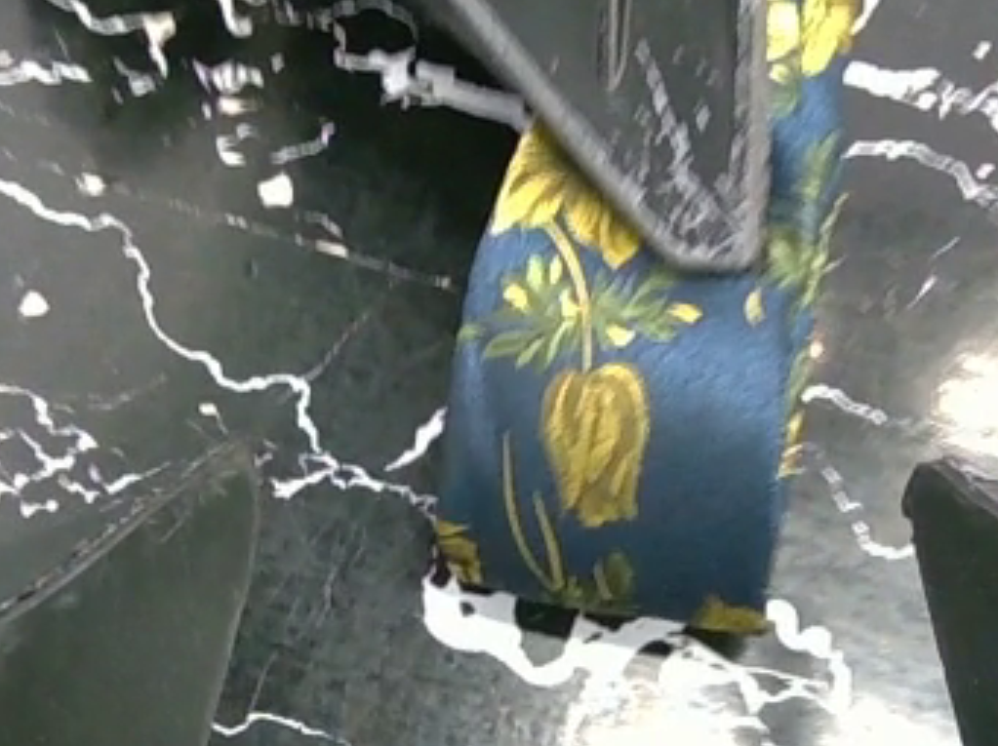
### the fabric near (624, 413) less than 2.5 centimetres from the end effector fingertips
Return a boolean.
true

